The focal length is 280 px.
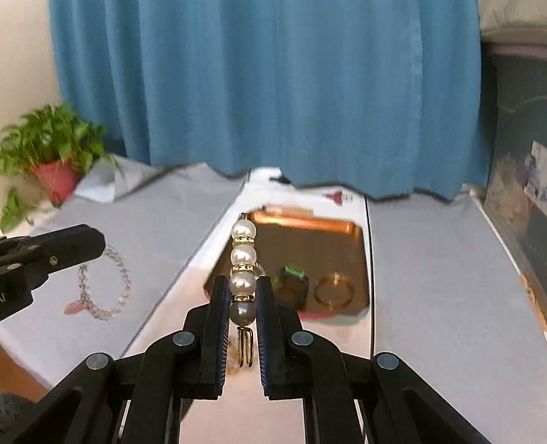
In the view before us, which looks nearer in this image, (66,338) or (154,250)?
(66,338)

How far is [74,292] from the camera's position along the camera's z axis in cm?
39.8

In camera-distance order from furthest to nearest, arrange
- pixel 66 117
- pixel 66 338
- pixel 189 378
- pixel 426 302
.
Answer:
1. pixel 66 117
2. pixel 426 302
3. pixel 66 338
4. pixel 189 378

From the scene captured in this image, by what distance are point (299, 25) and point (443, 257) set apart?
55.9 centimetres

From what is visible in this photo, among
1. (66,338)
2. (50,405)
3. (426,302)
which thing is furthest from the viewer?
(426,302)

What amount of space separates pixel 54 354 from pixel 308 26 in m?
0.768

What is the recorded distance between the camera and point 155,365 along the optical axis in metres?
0.065

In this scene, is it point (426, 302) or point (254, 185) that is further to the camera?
point (254, 185)

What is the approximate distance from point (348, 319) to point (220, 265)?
22.8cm

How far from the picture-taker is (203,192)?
28.36 inches

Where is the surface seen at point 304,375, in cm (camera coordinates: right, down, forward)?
(1.0, 4.4, 7.2)

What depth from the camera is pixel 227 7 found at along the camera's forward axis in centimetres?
52.0

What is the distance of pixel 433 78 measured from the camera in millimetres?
501

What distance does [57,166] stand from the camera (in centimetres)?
58.6

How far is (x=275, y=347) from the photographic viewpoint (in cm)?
7.8

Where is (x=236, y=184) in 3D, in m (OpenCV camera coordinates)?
(-0.101, -0.103, 0.757)

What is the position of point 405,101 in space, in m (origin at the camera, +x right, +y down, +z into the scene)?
(0.289, -0.250, 0.513)

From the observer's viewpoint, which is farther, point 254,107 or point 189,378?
point 254,107

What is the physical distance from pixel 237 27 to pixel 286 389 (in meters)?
0.718

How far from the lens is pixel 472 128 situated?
0.505m

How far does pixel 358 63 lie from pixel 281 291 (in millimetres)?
487

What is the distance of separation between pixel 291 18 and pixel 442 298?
2.008 feet

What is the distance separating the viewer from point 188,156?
2.676 feet
